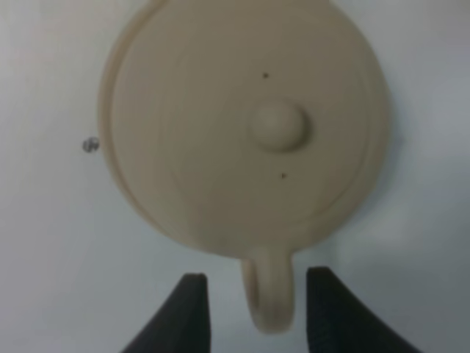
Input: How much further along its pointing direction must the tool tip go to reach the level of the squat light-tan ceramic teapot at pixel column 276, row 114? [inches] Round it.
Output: 2 in
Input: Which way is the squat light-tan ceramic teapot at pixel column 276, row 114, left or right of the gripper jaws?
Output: Right
